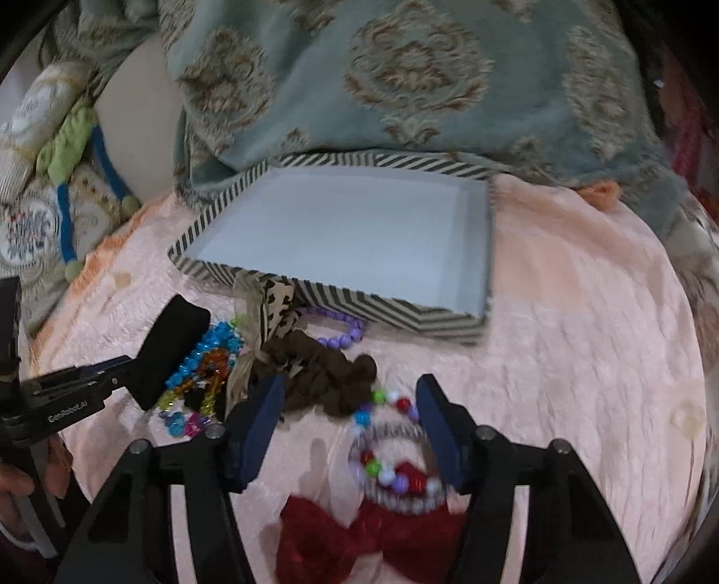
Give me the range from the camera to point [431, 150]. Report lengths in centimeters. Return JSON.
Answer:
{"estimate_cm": 31.1}
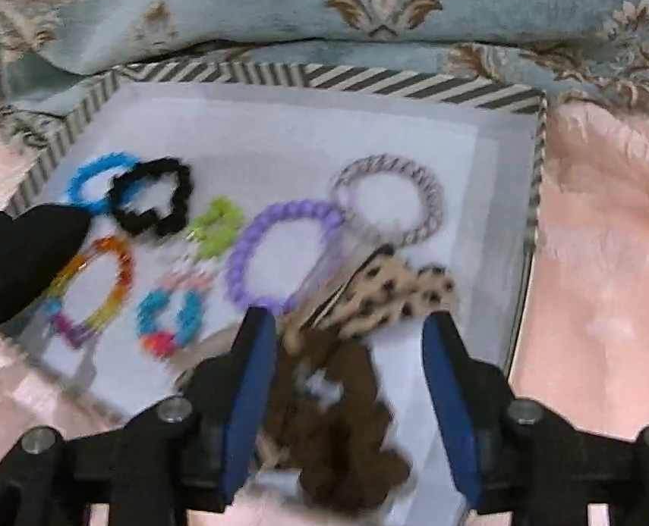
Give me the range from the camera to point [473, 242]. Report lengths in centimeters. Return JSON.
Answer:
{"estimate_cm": 22.3}
